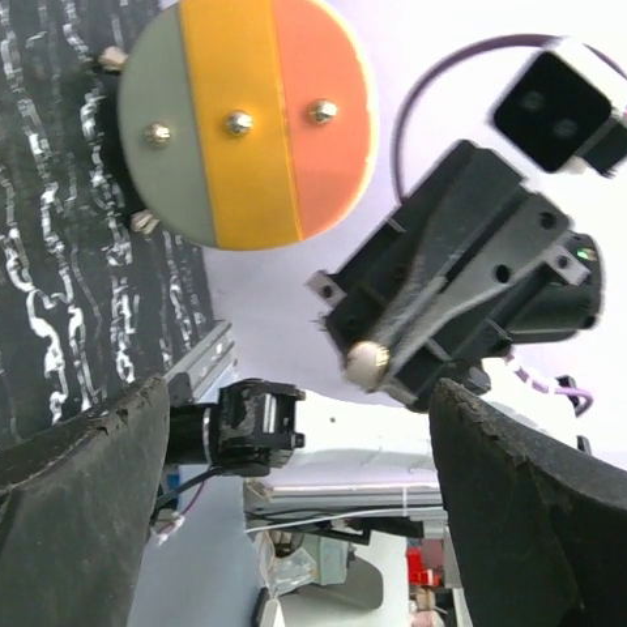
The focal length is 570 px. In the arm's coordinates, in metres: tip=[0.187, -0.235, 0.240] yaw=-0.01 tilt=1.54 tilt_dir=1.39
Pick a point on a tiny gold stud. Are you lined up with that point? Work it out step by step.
Tiny gold stud: at (321, 114)
Spot straight below the gripper: left of the picture
Error right in the picture: about 0.199 m
Error up in the picture: about 0.340 m
Picture right, in the arm's axes = (cos(yaw), sin(yaw)) = (cos(-0.01), sin(-0.01)) = (1.000, -0.010)
Picture up, in the arm's axes = (-sin(yaw), cos(yaw)) = (0.010, 1.000)
Move = error right * picture right + error up * picture up = 0.199 * (1.000, -0.010) + 0.340 * (0.010, 1.000) = (0.202, 0.338) m
Target = tip + move = (0.187, -0.235) + (0.202, 0.338) = (0.389, 0.103) m
Length of the move = sqrt(0.202^2 + 0.338^2) = 0.394 m
Lined up (within 0.02 m)? 0.394 >= 0.02, so no
